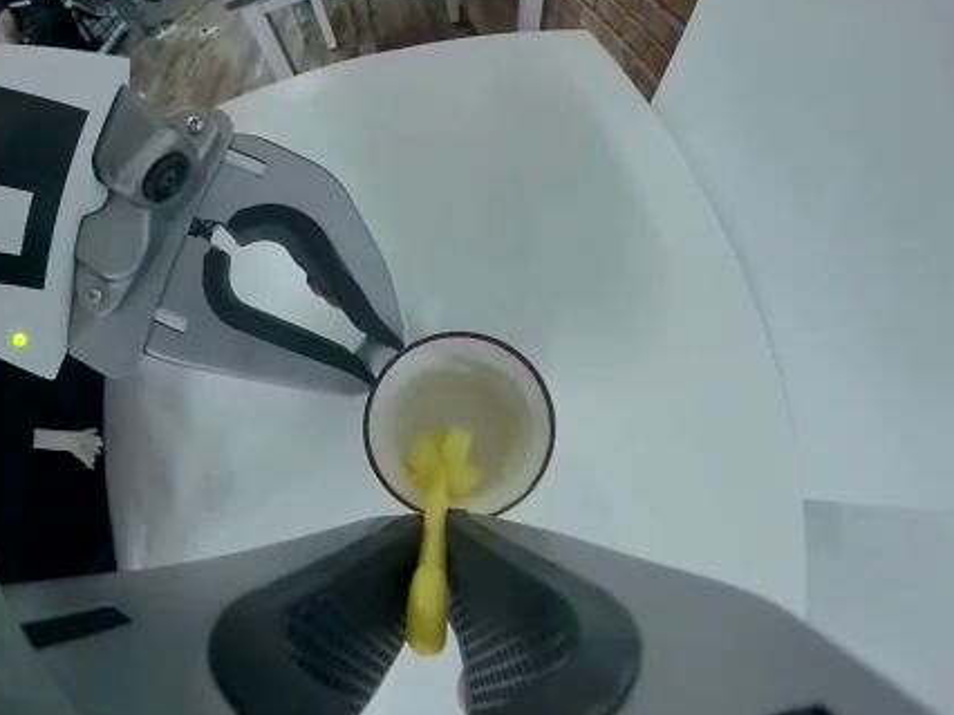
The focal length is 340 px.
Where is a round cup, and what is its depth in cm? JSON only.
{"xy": [475, 382], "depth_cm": 14.5}
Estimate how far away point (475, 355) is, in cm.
14.4
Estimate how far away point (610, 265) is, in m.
0.242
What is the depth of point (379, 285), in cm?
14.7
